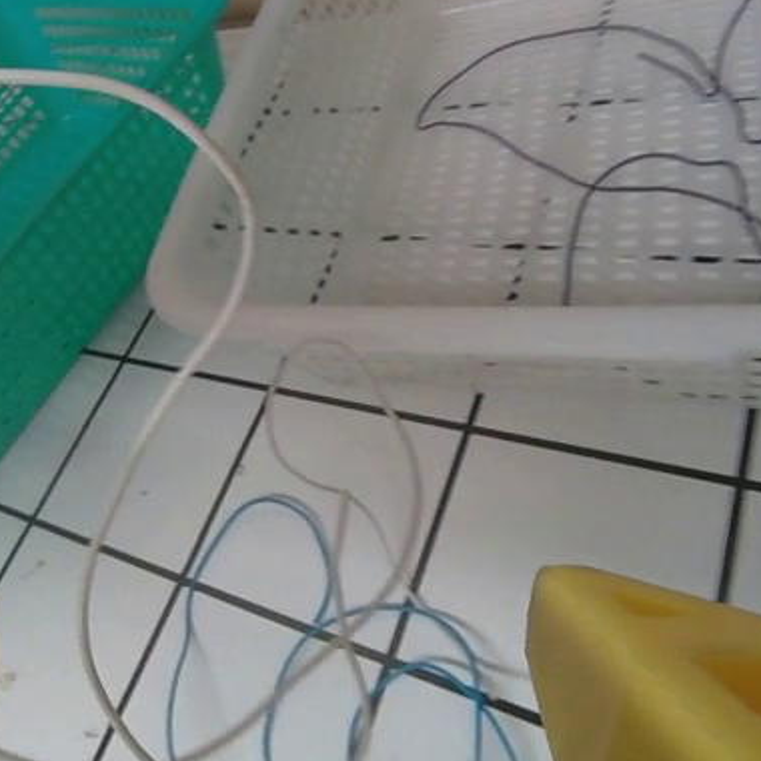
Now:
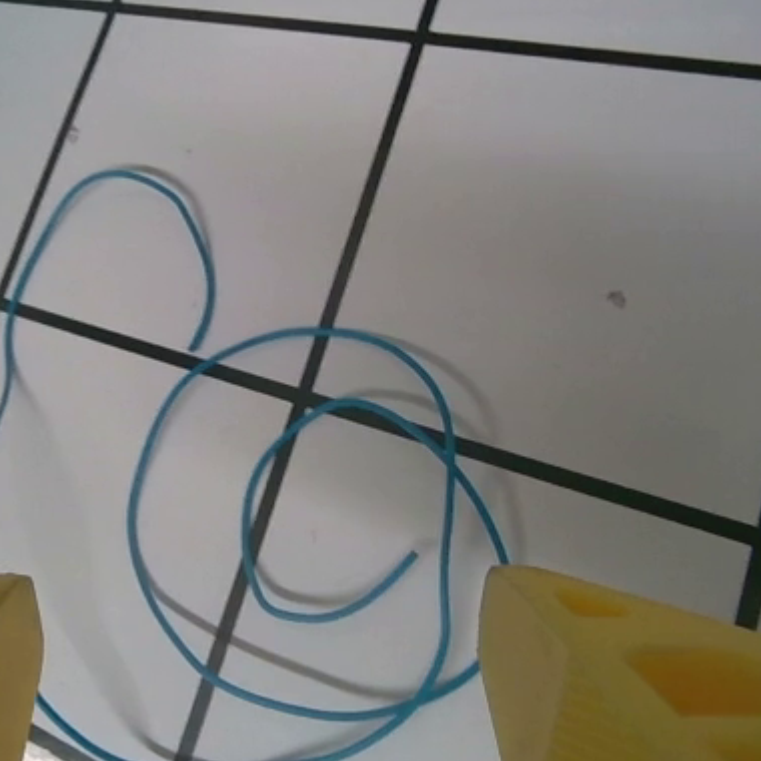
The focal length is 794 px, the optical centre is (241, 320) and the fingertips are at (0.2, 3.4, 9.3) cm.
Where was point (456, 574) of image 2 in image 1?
out of view
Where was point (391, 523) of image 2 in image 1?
[448, 752]
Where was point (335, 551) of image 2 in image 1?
out of view
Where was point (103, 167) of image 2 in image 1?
[260, 494]
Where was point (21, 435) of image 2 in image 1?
[193, 678]
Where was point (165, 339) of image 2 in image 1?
[297, 614]
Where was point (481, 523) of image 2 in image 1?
[506, 754]
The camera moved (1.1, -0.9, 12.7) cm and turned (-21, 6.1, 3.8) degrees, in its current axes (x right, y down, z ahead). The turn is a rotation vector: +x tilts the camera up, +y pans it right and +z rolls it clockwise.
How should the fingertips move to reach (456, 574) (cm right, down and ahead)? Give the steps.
In image 1: out of view, so can't triangulate
Depth: about 17.1 cm
Right of the camera = (x - centre x) * depth / focal length = (456 - 241) * 17.1 / 794 = 4.6 cm
Down from the camera = (y - centre y) * depth / focal length = (574 - 320) * 17.1 / 794 = 5.5 cm
Offset = (right, down, depth) - fingertips = (4.6, 5.5, 17.1) - (0.2, 3.4, 9.3) = (4.4, 2.1, 7.8) cm
If I closed now, would that point be between the fingertips? no
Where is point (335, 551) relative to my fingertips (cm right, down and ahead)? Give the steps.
In image 1: out of view, so can't triangulate
Depth: about 18.2 cm
Right of the camera = (x - centre x) * depth / focal length = (335 - 241) * 18.2 / 794 = 2.2 cm
Down from the camera = (y - centre y) * depth / focal length = (551 - 320) * 18.2 / 794 = 5.3 cm
Offset = (right, down, depth) - fingertips = (2.2, 5.3, 18.2) - (0.2, 3.4, 9.3) = (2.0, 1.9, 8.9) cm
If I closed now, would that point be between the fingertips? no
